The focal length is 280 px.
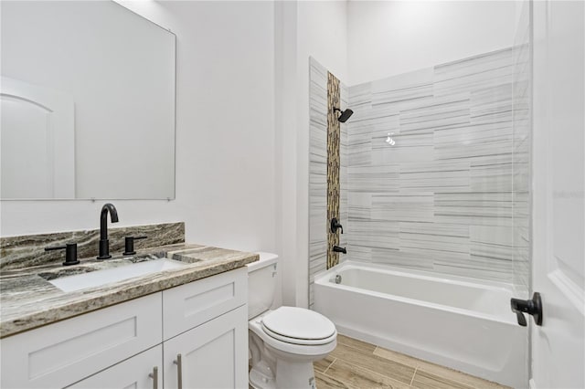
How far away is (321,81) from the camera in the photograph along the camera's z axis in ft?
8.49

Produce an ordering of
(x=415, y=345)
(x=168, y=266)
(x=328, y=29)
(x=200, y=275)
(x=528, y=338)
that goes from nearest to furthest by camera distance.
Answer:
1. (x=200, y=275)
2. (x=168, y=266)
3. (x=528, y=338)
4. (x=415, y=345)
5. (x=328, y=29)

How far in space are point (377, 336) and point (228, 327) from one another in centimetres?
153

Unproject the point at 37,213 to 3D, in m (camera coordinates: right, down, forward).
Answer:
(-0.97, 0.07, 1.07)

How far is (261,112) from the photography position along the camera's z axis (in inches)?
86.4

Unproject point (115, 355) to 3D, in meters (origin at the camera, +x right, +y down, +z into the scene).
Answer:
(-0.48, 0.44, 0.77)

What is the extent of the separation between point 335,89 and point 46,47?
7.56 feet

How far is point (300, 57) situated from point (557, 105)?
2.03 meters

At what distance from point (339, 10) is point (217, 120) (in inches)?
81.7

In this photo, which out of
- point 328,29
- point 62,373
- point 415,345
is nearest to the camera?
point 62,373

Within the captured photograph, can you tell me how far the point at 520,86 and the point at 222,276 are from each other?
206cm

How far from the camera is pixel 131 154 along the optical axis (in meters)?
1.39

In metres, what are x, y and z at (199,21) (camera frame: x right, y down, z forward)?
(-0.56, -1.04, 1.69)

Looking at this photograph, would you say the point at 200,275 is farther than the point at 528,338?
No

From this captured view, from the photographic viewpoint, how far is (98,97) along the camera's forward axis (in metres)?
1.26

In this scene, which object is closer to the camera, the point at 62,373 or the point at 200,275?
the point at 62,373

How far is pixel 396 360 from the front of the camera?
2.01 m

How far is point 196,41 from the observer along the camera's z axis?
5.48 ft

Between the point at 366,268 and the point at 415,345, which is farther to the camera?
the point at 366,268

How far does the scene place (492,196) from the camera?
234 cm

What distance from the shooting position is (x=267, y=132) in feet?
7.41

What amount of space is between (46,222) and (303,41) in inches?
83.7

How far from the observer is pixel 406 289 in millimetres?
2629
